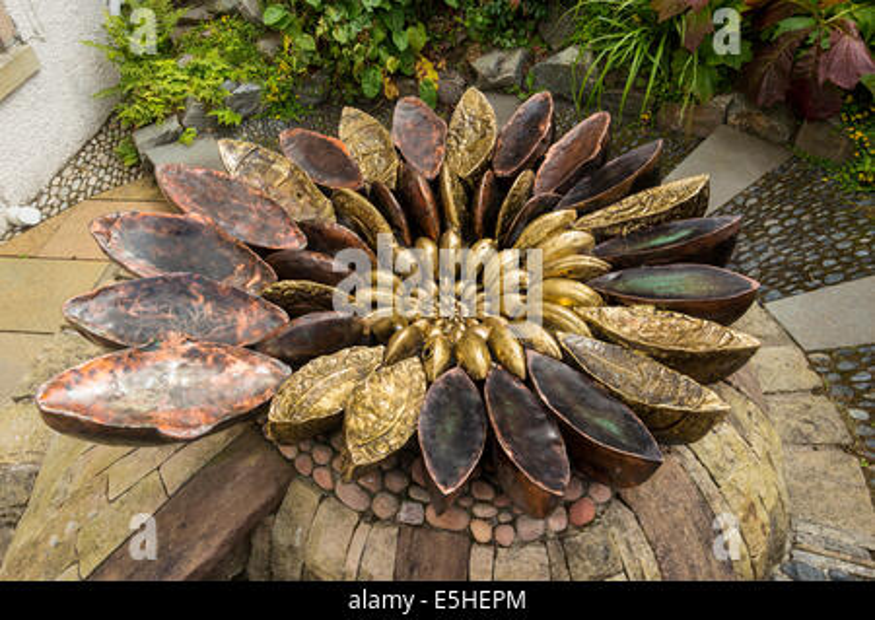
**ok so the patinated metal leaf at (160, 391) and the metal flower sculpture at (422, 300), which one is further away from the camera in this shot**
metal flower sculpture

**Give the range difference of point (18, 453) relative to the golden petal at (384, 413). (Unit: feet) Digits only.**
2.1

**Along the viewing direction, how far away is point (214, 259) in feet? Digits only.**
5.3

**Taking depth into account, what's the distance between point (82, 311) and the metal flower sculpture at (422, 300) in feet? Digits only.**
2.3

